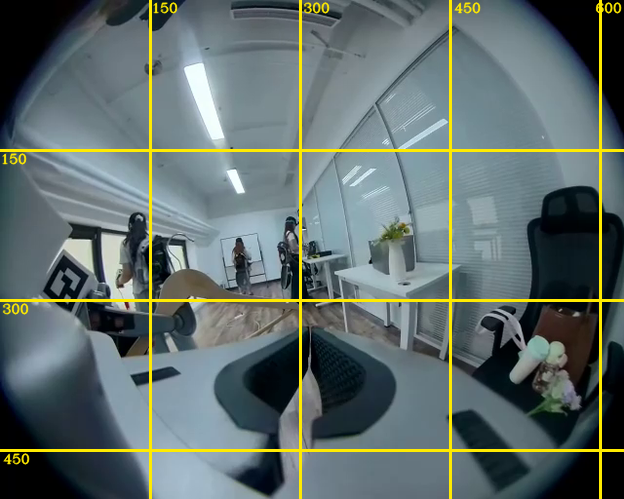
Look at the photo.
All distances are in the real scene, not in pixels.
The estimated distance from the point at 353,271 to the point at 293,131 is 305cm.
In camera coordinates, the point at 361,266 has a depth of 139cm.
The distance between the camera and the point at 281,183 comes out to 504cm.
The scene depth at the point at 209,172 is 331cm.
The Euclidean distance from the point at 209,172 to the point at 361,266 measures 451cm.
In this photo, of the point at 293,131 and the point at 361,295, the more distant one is the point at 293,131.
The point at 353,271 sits 124cm from the camera.
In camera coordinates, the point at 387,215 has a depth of 141cm.
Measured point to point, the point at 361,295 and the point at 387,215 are 124cm apart.
